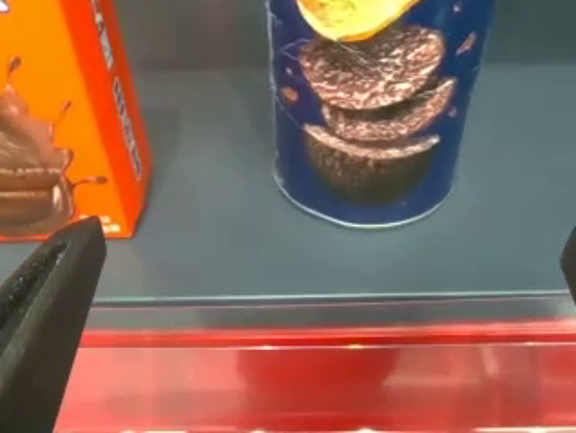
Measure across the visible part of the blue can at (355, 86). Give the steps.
Real span ≈ 6.1 cm
Opposite edges: (272, 86), (471, 86)
Span in the image = 471 - 272 = 199 px
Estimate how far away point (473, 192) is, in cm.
21.9
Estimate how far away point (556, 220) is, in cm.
21.0
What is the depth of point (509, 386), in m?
0.191
